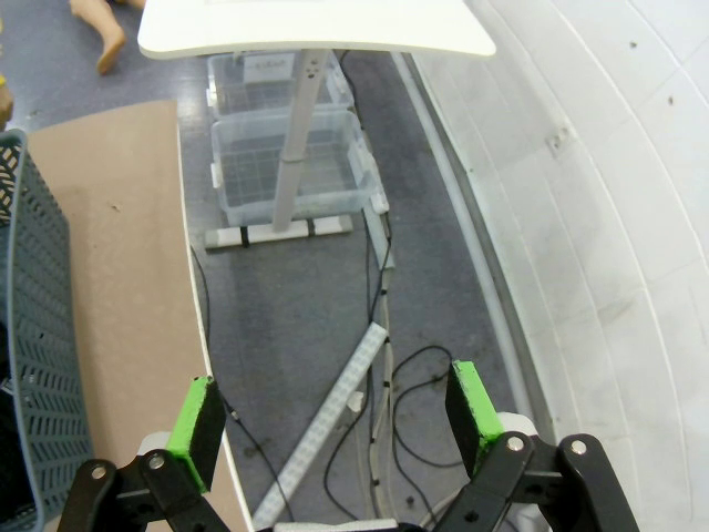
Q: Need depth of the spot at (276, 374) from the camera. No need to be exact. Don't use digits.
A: One hundred nineteen centimetres
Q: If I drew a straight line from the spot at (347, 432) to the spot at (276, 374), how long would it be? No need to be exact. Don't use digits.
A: Twenty-eight centimetres
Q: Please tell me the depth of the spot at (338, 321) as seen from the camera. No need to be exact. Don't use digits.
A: One hundred twenty-nine centimetres
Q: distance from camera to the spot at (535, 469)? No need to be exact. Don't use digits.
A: Eight centimetres
